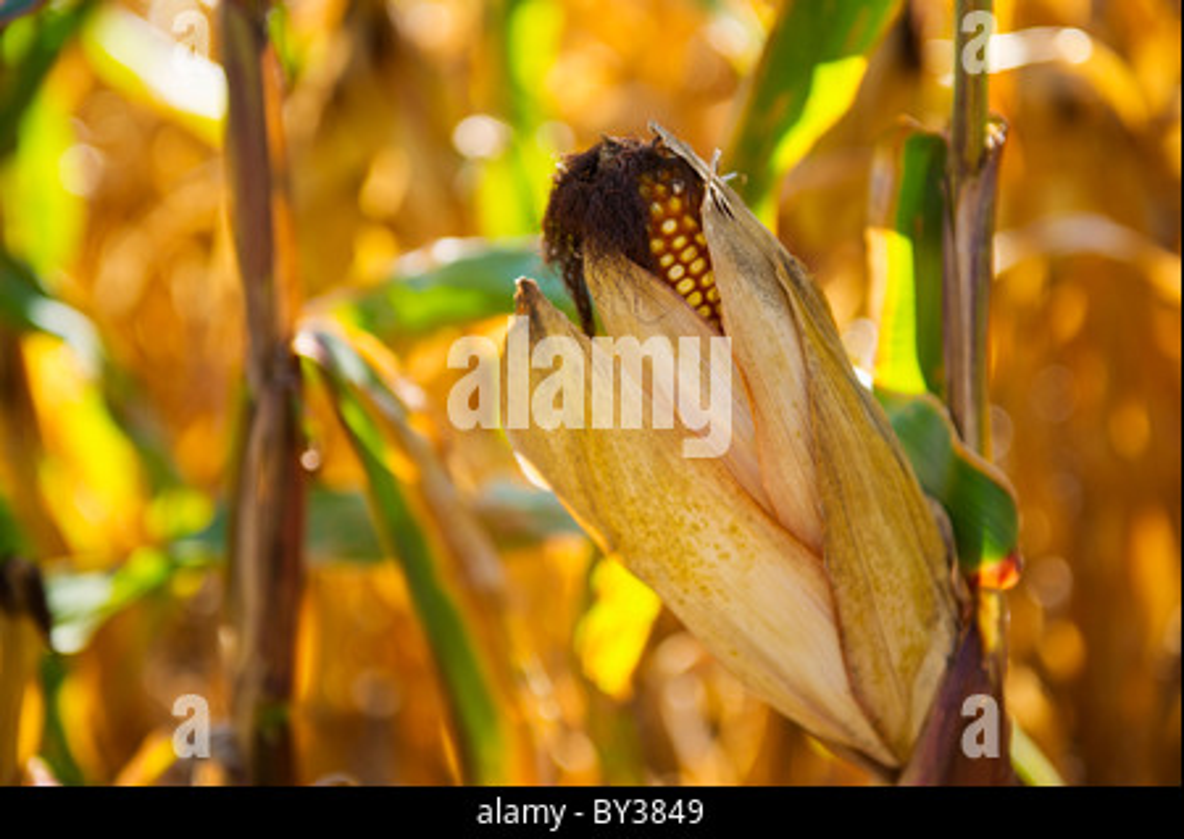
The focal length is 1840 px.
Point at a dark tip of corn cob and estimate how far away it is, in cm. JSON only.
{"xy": [630, 219], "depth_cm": 48.3}
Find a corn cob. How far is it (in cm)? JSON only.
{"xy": [680, 243], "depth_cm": 50.1}
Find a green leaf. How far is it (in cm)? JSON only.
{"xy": [414, 558], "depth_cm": 63.6}
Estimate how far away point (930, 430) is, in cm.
54.7
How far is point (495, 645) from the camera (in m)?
0.640
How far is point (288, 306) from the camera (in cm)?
63.1
